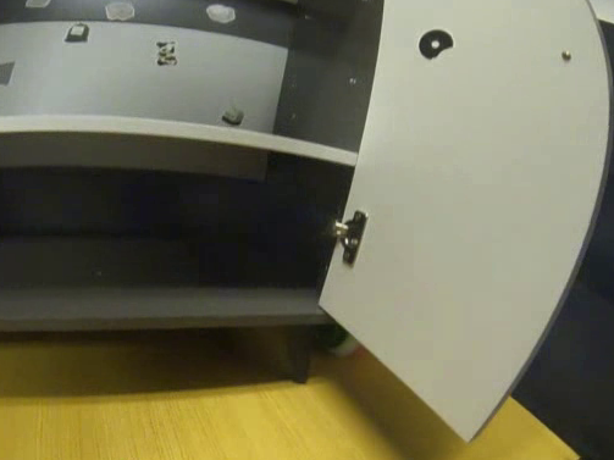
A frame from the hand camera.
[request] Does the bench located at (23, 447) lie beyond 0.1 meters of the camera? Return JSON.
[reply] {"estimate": true}
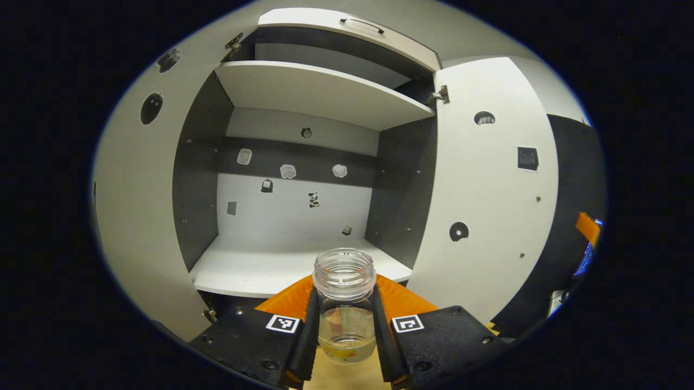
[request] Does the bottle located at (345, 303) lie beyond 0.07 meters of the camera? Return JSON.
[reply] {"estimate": true}
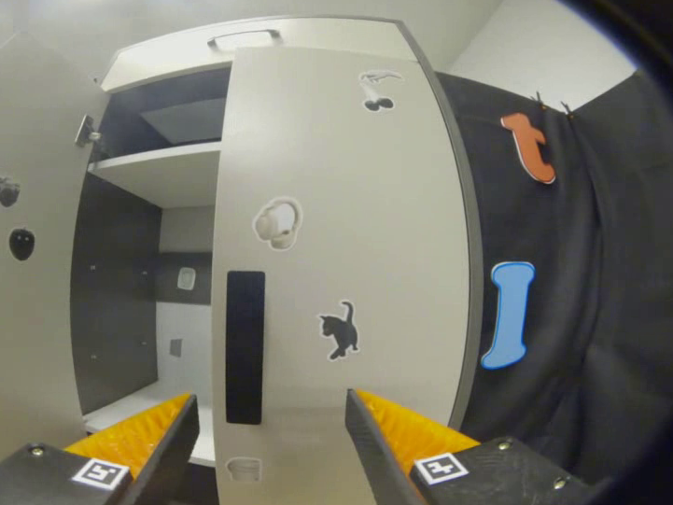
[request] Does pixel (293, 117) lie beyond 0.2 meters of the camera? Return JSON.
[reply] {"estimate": true}
